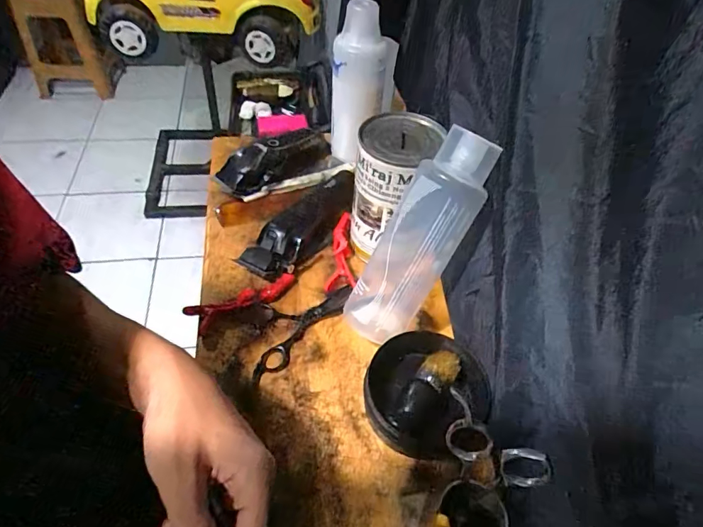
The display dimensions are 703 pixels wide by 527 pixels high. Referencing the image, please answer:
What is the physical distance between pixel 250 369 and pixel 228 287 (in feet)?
0.335

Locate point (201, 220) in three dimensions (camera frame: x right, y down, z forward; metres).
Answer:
(-0.609, -0.175, 1.781)

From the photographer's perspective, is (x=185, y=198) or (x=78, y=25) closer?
(x=185, y=198)

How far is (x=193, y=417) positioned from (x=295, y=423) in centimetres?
13.8

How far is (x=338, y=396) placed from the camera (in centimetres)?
38.5

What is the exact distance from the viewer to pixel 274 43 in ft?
4.740

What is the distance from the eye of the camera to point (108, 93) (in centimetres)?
230.4

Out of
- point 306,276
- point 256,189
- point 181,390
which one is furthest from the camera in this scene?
point 256,189

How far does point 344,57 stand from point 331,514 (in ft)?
1.499

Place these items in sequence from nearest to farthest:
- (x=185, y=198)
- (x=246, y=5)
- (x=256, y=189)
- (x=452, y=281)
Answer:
(x=452, y=281), (x=256, y=189), (x=246, y=5), (x=185, y=198)

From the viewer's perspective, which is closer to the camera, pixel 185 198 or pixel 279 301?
pixel 279 301

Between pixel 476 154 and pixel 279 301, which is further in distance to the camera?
pixel 279 301

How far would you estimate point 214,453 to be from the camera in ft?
0.797

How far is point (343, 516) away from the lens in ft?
1.072

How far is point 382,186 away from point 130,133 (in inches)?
90.39

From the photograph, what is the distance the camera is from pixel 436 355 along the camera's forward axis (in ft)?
1.254

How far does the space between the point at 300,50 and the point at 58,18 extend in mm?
1450

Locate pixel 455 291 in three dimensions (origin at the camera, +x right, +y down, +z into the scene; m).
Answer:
(0.098, 0.026, 0.408)

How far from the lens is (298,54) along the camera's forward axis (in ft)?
4.862

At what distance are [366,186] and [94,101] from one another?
2.435m

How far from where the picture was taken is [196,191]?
1850mm

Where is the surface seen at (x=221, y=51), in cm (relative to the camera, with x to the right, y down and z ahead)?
(-50.7, -82.9, 172.9)

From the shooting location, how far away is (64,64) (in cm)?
220.9
